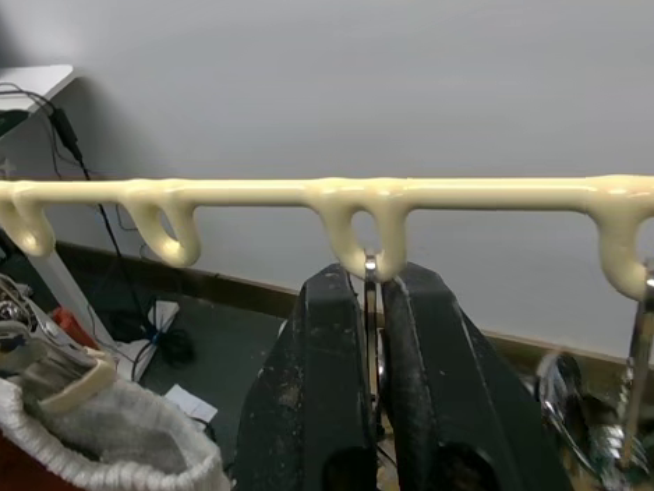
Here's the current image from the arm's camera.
distance from camera to point (639, 202) (mm): 80
front-most of point (21, 95), point (409, 354): point (409, 354)
viewer distance to point (515, 20) (mm): 645
depth to point (407, 375) (mm): 72
